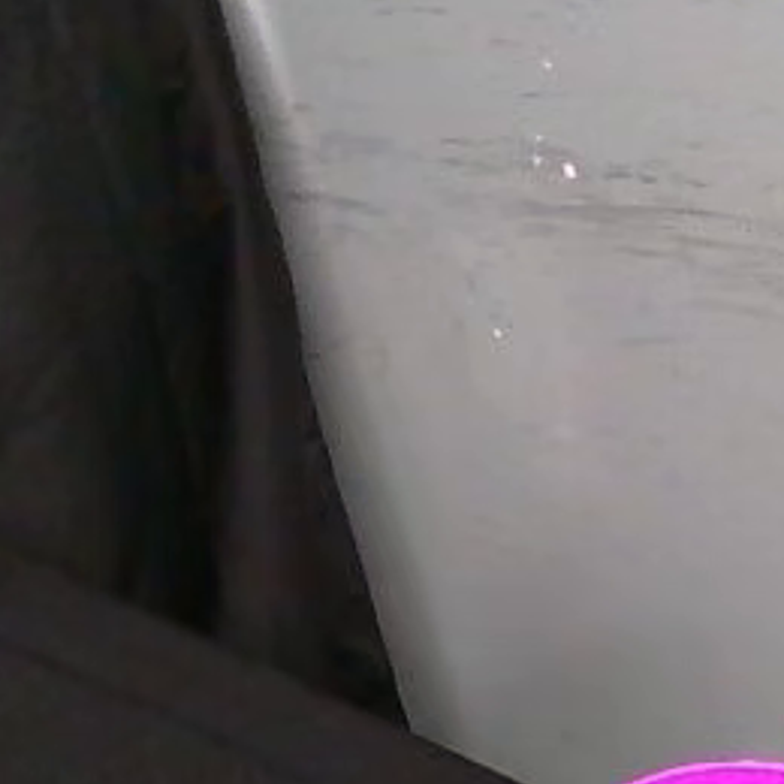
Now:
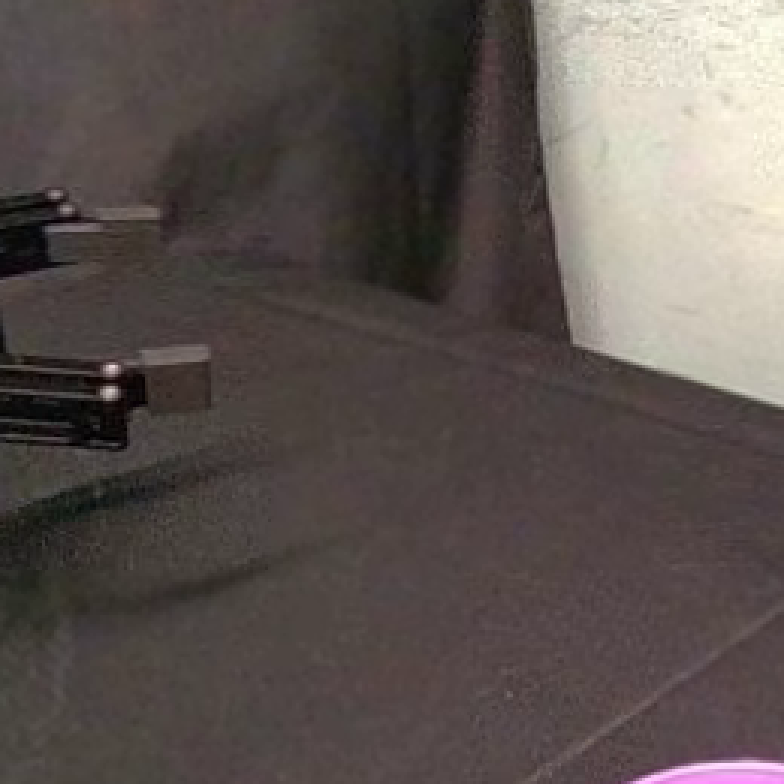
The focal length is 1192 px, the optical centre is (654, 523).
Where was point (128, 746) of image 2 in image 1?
out of view
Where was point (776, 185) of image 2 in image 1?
[558, 405]
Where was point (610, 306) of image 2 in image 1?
[409, 511]
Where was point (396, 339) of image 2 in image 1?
[117, 694]
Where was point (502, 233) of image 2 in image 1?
[280, 461]
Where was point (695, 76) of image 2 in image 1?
[461, 293]
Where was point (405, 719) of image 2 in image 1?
out of view
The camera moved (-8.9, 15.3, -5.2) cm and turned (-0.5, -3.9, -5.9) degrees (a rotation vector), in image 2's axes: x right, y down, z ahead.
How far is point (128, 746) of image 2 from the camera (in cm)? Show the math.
Match in image 1: out of view, so can't triangulate
Depth ≈ 33.2 cm
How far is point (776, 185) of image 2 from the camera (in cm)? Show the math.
Match in image 1: (558, 405)
Lens distortion: small
With the camera's turn undone = (558, 405) rotated by (0.5, 3.9, 5.9) degrees = (652, 390)
Shift in y = 390 - 185 = 205 px
Pixels from centre = 390 - 523 = -133 px
Depth = (focal length × move down - pixels from centre × move ahead) / shift = (1192 × 15.3 - (-133) × (-5.2)) / 205 = (18237.6 - 691.6) / 205 = 17546 / 205 = 85.6 cm
